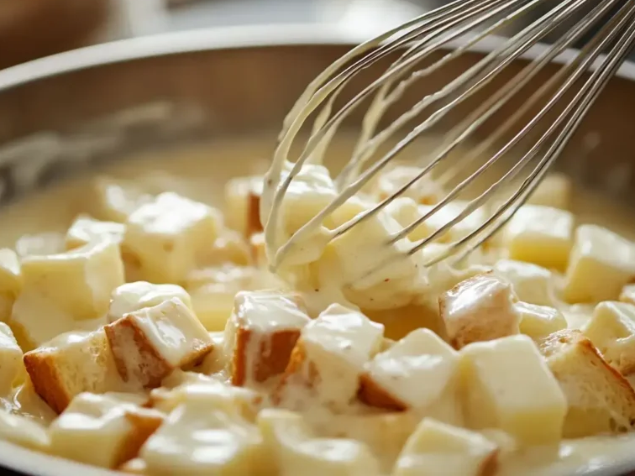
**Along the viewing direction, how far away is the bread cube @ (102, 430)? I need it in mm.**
The camera is 337mm from the bread cube @ (102, 430).

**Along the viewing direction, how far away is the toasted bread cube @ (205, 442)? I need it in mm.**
The camera is 330mm from the toasted bread cube @ (205, 442).

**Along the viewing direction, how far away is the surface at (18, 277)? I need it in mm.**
The camera is 420mm from the surface at (18, 277).

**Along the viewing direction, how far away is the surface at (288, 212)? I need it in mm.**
The camera is 388mm from the surface at (288, 212).

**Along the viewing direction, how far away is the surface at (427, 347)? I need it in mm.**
The camera is 352mm from the surface at (427, 347).

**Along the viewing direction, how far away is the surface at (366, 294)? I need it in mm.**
The camera is 384mm from the surface at (366, 294).

